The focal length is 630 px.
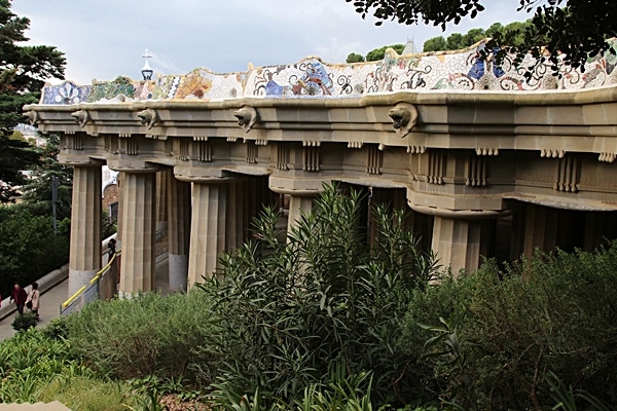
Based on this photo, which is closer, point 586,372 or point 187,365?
point 586,372

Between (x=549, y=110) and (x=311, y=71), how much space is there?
185 inches

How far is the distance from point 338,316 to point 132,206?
12.0 m

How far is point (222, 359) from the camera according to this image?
7398 millimetres

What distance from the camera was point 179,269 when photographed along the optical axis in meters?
21.5

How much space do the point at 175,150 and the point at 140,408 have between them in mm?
9286

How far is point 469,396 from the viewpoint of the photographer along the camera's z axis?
5.83 m

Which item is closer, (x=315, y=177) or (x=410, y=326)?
(x=410, y=326)

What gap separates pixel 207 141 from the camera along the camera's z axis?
14305mm

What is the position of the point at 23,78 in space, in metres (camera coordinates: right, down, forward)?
(-12.84, -5.71, 28.28)

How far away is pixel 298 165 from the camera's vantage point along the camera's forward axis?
11984 mm

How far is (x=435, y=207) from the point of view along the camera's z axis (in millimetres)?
9359

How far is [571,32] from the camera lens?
5.50 m

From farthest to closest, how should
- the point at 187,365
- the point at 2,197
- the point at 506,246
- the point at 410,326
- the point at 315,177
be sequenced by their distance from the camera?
the point at 2,197, the point at 506,246, the point at 315,177, the point at 187,365, the point at 410,326

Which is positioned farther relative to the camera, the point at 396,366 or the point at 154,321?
the point at 154,321

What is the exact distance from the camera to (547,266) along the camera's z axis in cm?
632

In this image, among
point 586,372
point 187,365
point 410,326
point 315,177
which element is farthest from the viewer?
point 315,177

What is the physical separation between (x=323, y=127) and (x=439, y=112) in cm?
309

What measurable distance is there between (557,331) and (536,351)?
36cm

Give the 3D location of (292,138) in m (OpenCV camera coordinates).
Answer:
(-0.29, -1.24, 11.56)

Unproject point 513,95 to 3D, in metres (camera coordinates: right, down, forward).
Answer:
(2.69, -1.45, 8.23)

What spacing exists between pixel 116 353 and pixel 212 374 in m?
1.95

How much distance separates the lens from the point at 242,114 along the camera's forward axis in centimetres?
1157
